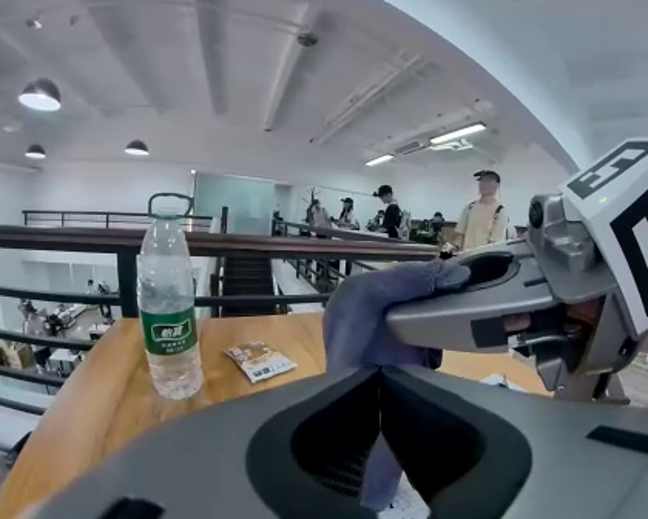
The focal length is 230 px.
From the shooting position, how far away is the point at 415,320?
0.124m

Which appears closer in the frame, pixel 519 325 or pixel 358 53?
pixel 519 325

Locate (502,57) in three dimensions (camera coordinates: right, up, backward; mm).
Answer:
(1164, 1431, -993)

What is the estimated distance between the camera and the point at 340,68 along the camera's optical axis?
9.698 feet

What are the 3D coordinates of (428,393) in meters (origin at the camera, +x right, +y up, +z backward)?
(0.036, -0.050, -0.073)

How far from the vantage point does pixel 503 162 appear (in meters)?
3.418

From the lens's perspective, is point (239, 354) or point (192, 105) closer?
point (239, 354)

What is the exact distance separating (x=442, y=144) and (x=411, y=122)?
32.23 inches

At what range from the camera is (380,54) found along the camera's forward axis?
7.498 ft

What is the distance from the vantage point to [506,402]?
0.052 m

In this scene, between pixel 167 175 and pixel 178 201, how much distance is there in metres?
5.794

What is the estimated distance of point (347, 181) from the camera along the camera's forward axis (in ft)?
18.324

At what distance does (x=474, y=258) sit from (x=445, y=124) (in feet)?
14.907

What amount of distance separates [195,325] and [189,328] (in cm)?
2.0

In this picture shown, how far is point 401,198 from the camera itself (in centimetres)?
520.5

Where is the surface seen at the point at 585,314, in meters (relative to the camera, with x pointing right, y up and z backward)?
(0.130, -0.030, -0.072)

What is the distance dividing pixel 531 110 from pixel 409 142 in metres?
3.396

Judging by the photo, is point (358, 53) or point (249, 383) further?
point (358, 53)

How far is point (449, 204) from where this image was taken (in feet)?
14.283

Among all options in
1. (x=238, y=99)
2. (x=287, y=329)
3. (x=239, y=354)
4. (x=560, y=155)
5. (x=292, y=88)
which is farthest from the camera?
(x=238, y=99)

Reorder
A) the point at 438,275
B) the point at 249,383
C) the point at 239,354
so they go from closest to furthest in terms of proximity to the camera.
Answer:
the point at 438,275 → the point at 249,383 → the point at 239,354

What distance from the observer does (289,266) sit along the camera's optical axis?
4.411 m

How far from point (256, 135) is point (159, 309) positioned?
579.1 centimetres
